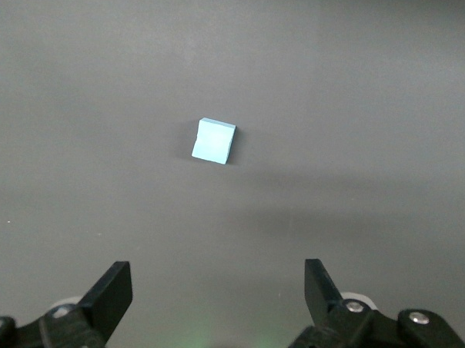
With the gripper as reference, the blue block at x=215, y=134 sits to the left.
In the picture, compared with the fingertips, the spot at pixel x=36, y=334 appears lower.
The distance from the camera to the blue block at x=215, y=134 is 48.0 centimetres.
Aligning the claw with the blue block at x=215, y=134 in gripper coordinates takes 2.6 centimetres left and 8.6 centimetres up.
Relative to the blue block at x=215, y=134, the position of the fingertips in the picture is lower.
